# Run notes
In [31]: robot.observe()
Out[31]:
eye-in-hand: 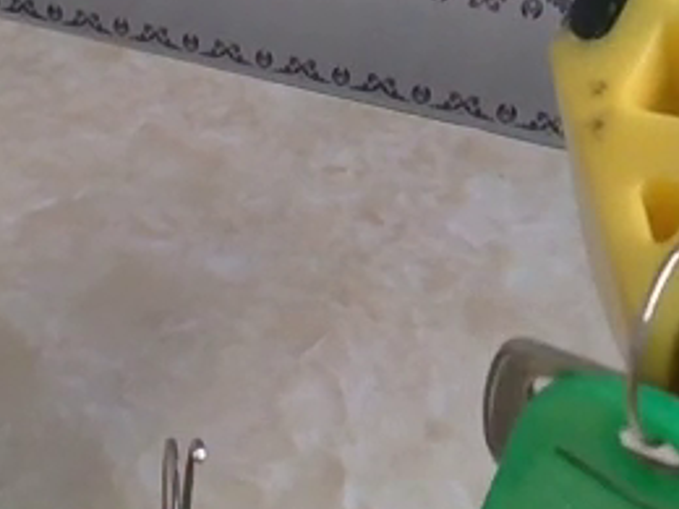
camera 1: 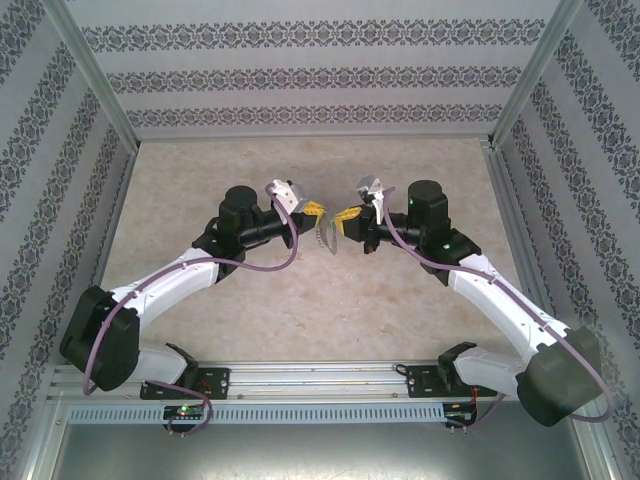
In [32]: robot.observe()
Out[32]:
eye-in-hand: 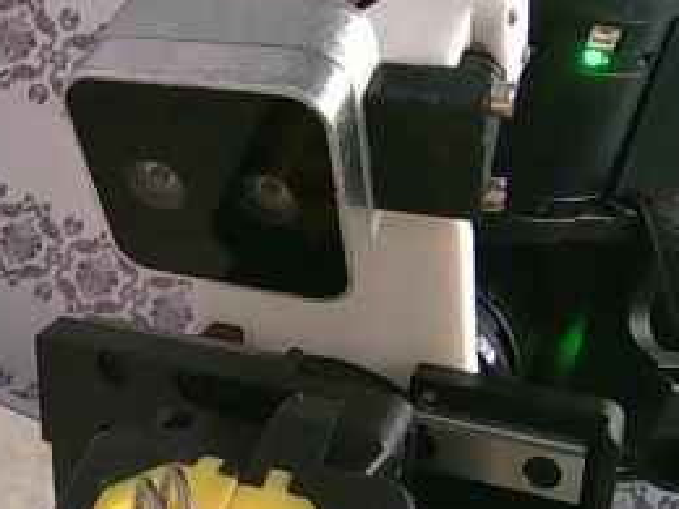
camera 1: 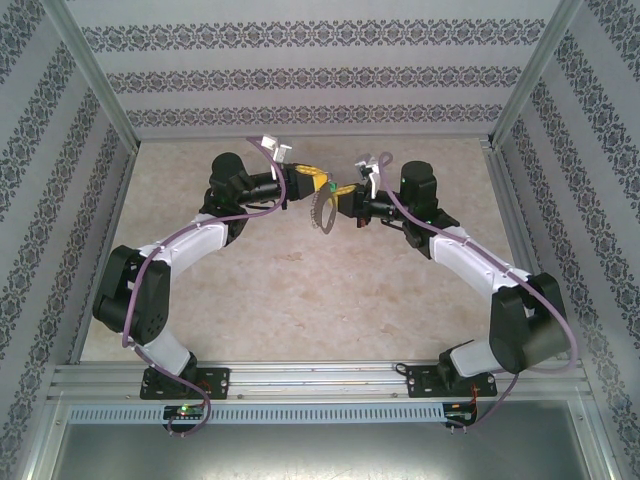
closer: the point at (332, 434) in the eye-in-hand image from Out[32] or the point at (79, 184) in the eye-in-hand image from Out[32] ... The point at (332, 434) in the eye-in-hand image from Out[32].
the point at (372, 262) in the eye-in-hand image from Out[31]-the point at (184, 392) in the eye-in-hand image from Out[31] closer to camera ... The point at (184, 392) in the eye-in-hand image from Out[31].
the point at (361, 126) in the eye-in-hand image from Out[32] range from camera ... 14 cm.
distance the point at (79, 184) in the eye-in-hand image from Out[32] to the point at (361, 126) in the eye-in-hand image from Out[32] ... 58 cm.
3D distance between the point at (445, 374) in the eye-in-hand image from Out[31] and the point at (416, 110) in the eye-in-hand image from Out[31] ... 29 cm.
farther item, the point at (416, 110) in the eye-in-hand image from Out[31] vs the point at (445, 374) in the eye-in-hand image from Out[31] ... The point at (416, 110) in the eye-in-hand image from Out[31].
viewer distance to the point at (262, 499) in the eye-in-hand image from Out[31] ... 41 cm.
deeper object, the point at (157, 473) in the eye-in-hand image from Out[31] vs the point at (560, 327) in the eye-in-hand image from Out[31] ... The point at (560, 327) in the eye-in-hand image from Out[31].
